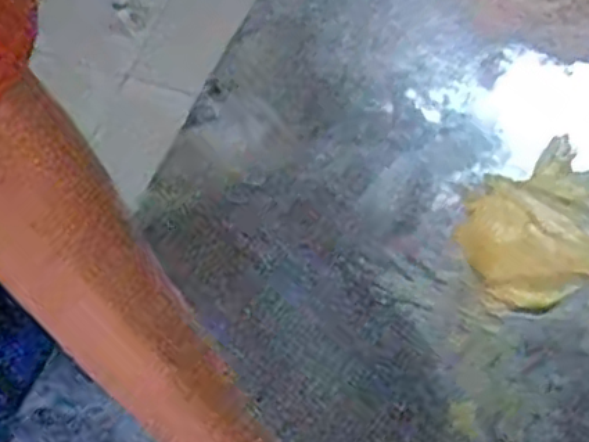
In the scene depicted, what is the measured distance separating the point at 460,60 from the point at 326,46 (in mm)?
97

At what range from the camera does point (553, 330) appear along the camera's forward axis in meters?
0.469

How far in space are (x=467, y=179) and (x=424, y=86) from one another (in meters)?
0.083

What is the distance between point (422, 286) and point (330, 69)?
0.186m

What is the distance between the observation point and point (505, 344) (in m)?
0.469

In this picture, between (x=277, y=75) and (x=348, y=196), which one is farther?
(x=277, y=75)

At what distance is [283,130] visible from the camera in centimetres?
55.8

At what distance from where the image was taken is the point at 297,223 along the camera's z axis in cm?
52.7

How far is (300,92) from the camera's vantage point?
1.917 feet

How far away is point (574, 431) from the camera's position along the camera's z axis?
0.448 metres

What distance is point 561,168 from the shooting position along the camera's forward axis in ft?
1.706

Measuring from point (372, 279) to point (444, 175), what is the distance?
8.2cm

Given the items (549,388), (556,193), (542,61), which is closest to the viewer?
(549,388)

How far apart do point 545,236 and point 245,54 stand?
24.7cm

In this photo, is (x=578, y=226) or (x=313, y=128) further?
(x=313, y=128)

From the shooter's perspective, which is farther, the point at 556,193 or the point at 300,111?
the point at 300,111

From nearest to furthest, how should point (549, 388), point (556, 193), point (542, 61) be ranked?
point (549, 388) < point (556, 193) < point (542, 61)

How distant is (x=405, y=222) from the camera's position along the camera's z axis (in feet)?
1.676

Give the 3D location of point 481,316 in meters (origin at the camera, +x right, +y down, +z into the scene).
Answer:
(0.107, 0.055, 0.476)

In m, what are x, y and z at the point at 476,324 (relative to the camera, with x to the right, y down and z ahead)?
(0.103, 0.060, 0.475)

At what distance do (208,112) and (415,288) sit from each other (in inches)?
7.74

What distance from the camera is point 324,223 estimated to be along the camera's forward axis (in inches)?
20.56

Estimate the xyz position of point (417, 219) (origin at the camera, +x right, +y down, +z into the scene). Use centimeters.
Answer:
(7.5, -0.1, 50.9)
